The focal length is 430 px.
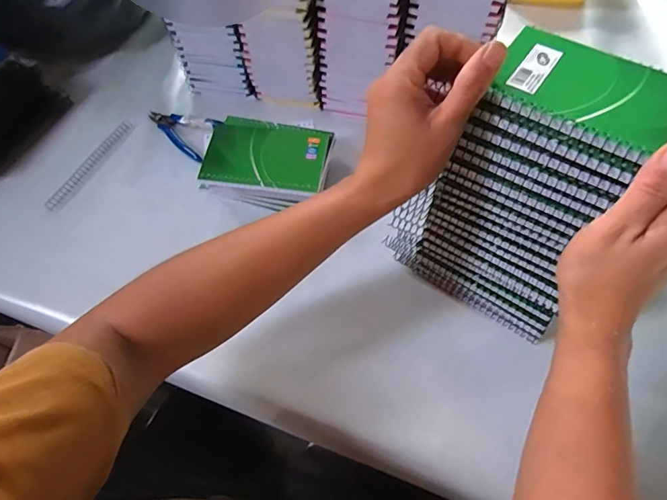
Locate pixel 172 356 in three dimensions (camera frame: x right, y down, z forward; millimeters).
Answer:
(-115, 76, 297)

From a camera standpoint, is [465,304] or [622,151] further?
[465,304]

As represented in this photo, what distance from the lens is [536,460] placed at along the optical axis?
28.1 cm

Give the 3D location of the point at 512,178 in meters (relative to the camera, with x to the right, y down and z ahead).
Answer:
(0.123, -0.049, 0.305)

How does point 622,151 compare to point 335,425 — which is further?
point 335,425

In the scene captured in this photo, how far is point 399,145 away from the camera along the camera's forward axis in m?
0.284

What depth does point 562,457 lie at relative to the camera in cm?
26.6

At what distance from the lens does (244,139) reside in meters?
0.477

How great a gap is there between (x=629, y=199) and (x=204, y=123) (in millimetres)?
489

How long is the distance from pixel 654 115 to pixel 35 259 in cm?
60.8

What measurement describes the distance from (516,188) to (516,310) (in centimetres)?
13.9

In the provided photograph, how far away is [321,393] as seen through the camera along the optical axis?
1.312 feet

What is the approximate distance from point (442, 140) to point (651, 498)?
35.4 cm

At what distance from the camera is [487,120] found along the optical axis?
28.7cm

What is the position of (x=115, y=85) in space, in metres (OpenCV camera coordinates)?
(-0.324, -0.244, 0.615)

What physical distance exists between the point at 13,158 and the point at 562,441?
686mm

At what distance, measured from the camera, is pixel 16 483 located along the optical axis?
19.0 centimetres

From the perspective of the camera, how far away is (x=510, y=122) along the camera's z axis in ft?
0.923

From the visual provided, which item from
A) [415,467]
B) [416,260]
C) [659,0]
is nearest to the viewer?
[415,467]

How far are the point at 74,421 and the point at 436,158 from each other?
26.5 cm

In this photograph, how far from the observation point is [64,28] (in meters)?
0.580

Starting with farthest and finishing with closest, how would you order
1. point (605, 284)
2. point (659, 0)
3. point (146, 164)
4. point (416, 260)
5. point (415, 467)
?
point (659, 0) > point (146, 164) > point (416, 260) > point (415, 467) > point (605, 284)

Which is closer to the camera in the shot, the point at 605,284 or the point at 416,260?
the point at 605,284
